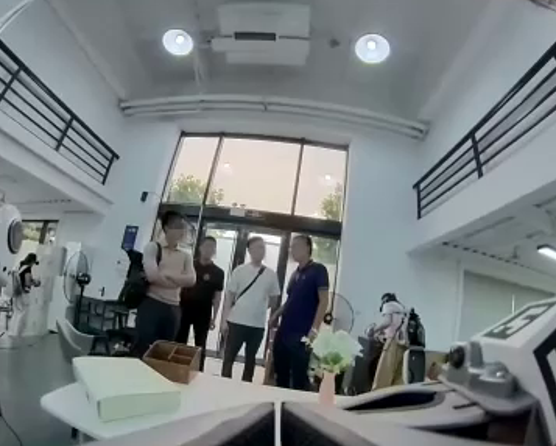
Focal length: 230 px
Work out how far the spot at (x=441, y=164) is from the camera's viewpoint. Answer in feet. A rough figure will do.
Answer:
11 ft
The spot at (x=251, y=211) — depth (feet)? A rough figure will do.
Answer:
14 ft
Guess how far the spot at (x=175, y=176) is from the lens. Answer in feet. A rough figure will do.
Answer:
15 ft
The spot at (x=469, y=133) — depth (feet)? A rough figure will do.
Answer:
9 ft
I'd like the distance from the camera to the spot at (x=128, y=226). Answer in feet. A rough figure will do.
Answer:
13 ft
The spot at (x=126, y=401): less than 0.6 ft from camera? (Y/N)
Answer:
N
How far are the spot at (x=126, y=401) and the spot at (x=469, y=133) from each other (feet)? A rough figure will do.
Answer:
13 ft
